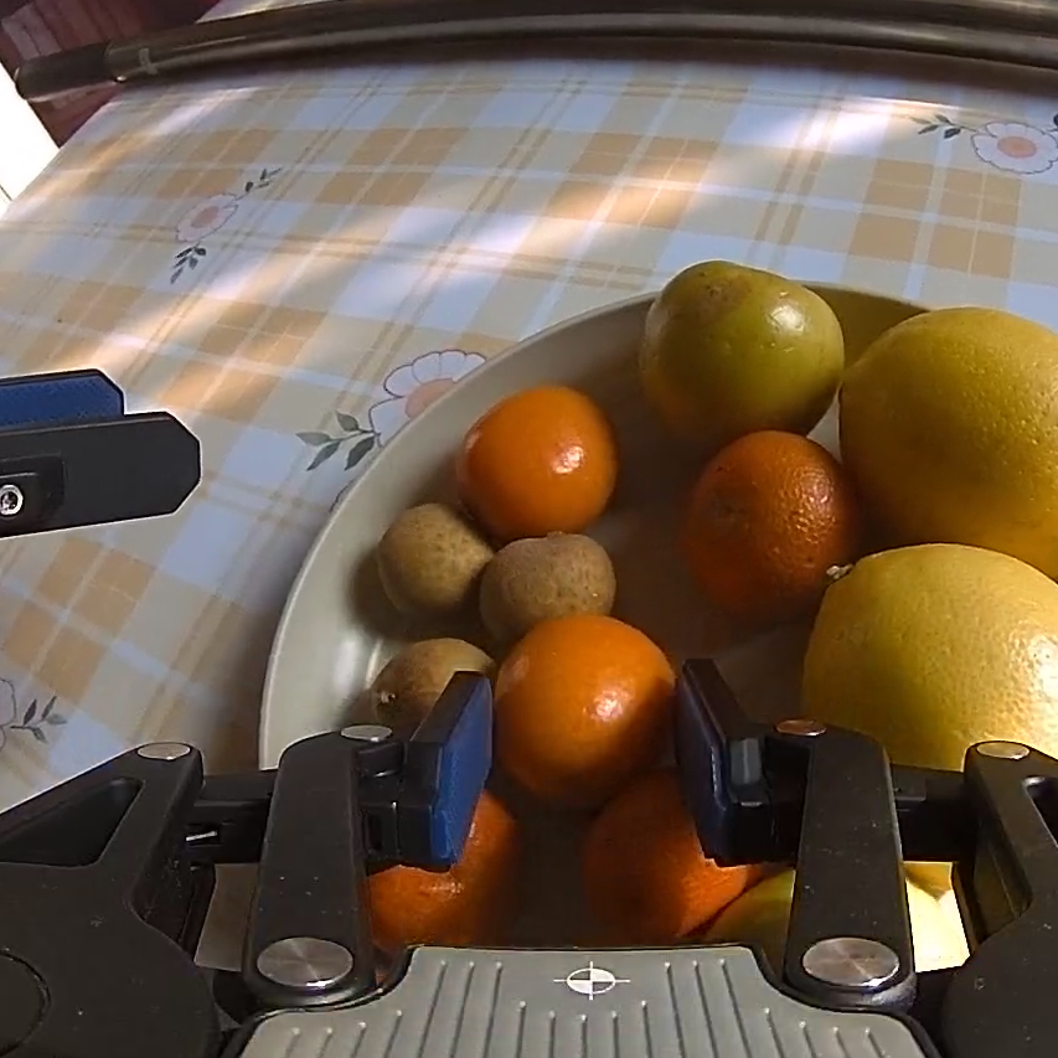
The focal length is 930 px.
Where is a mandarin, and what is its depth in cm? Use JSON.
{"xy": [583, 708], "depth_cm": 13.6}
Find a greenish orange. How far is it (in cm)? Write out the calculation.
Location: (738, 350)
Edges: (641, 373), (841, 328)
Span in the image = sqrt((841 - 641)**2 + (373 - 328)**2) = 205 px
Actual span ~ 4.6 cm
Distance from the camera = focal length * actual span / span in the image = 930 * 4.6 / 205 = 20.9 cm
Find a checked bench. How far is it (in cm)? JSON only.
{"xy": [872, 204], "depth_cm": 27.3}
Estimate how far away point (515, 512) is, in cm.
20.2
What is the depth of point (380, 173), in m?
0.351
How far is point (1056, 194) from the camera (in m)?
0.258
